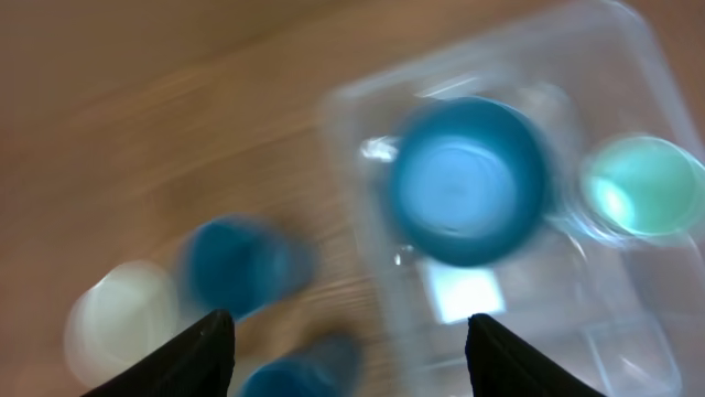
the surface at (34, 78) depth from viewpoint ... 21.2 inches.
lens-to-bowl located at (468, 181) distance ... 15.7 inches.
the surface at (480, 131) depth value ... 14.7 inches.
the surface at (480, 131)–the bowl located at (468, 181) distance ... 2.2 inches.
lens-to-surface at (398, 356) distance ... 16.5 inches.
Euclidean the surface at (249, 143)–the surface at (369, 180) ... 7.0 inches.
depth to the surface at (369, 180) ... 17.8 inches.
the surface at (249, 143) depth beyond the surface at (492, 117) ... 5.6 inches.
